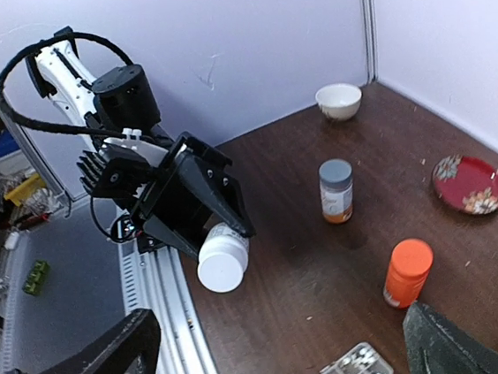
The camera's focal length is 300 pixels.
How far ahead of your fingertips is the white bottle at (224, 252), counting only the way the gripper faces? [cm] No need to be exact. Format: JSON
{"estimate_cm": 8}
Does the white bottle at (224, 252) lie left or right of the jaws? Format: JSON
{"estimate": "left"}
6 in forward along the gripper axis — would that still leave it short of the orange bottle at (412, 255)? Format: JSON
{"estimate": true}
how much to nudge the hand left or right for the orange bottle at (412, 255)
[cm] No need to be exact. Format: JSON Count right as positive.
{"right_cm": 16}
